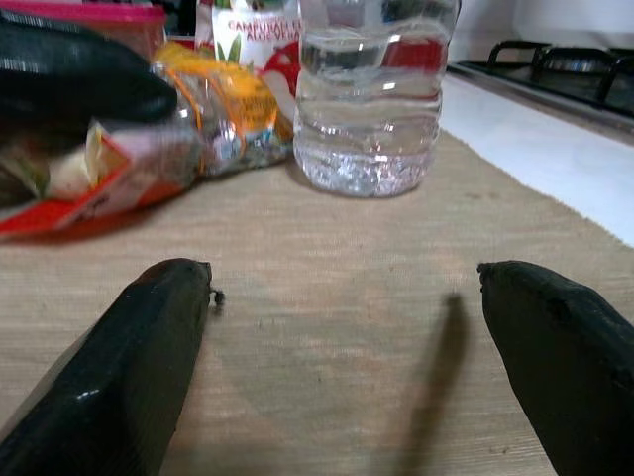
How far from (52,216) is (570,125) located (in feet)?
1.130

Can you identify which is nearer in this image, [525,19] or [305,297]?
[305,297]

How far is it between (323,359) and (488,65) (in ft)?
1.759

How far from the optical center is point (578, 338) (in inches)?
2.58

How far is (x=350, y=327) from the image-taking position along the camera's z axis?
10.8cm

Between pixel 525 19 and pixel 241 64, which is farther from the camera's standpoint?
pixel 525 19

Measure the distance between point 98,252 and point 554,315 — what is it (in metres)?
0.127

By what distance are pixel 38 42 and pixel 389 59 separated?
4.55 inches

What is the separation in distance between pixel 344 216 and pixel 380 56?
6.3 centimetres

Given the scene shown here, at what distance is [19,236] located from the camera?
131 millimetres

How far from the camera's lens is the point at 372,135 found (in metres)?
0.164

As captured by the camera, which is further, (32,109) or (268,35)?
(268,35)

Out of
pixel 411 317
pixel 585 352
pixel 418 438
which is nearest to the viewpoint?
pixel 585 352

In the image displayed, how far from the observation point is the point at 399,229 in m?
0.153

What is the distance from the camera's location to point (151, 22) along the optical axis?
0.788 feet

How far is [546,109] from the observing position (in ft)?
1.182

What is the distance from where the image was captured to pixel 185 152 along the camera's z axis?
15.2cm

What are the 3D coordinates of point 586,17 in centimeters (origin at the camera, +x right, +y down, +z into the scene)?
(28.7, -22.9, 42.1)

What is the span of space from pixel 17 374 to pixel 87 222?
6.2 cm

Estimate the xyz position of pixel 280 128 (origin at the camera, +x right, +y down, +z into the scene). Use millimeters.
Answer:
(-17, -52, 195)

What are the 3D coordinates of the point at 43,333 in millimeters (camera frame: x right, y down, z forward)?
(-69, 25, 101)

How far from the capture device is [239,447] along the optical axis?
0.085 m

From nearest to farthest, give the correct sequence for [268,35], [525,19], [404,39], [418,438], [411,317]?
[418,438] → [411,317] → [404,39] → [268,35] → [525,19]
